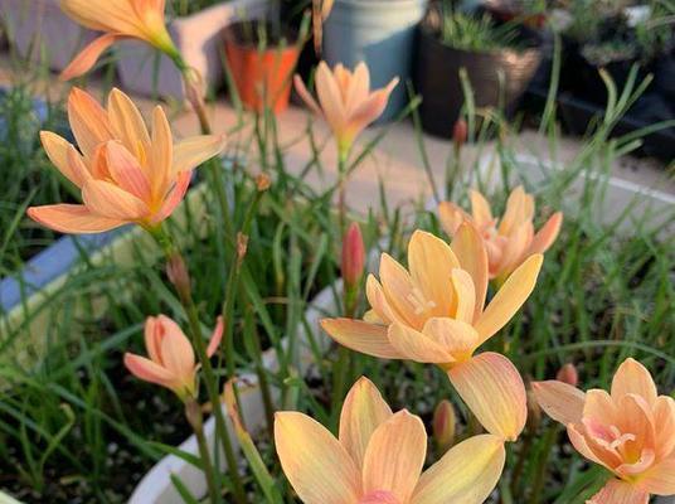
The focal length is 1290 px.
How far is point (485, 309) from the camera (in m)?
0.45
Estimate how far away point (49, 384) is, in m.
0.58
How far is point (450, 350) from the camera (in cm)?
43.8
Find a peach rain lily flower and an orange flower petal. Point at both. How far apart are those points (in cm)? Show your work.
Peach rain lily flower: pixel (447, 321), depth ≈ 43.3 cm
Orange flower petal: pixel (72, 219), depth ≈ 45.9 cm
Offset across the image ≈ 13.5 cm
Depth offset = 45.9 - 43.3 = 2.6 cm
Straight-line distance = √(offset across the image² + depth offset²) = √(13.5² + 2.6²) = 13.7 cm
